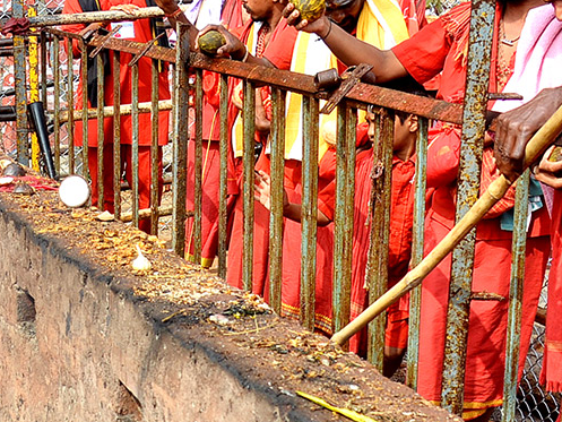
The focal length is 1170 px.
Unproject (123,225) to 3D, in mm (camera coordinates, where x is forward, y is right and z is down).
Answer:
(3981, -540, 50)

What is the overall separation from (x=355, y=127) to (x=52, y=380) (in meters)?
1.49

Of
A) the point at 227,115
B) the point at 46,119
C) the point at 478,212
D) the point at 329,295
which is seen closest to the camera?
the point at 478,212

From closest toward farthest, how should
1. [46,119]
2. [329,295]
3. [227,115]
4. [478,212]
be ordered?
[478,212] → [227,115] → [329,295] → [46,119]

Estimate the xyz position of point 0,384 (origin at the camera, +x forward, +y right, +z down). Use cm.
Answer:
(443, -108, 66)

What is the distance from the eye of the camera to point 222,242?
3.75 meters

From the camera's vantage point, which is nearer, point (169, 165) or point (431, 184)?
point (431, 184)

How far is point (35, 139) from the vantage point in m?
5.54

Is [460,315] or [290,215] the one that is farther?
[290,215]

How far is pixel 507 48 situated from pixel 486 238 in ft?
2.05

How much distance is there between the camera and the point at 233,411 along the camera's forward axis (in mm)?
2584

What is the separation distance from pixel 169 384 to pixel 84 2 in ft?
11.5

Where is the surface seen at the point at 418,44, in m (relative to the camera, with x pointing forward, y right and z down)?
(3.99, 0.47, -0.56)

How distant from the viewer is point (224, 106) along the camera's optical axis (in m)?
3.65

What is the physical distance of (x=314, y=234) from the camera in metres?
3.28

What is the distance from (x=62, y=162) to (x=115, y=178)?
1420 millimetres

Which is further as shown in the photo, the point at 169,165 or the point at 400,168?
the point at 169,165

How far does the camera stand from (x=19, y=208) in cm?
420

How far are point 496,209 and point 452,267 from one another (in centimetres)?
91

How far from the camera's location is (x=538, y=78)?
3.46m

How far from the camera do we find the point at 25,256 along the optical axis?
405 cm

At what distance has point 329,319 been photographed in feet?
13.9

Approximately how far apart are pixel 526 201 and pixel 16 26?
3.03 metres
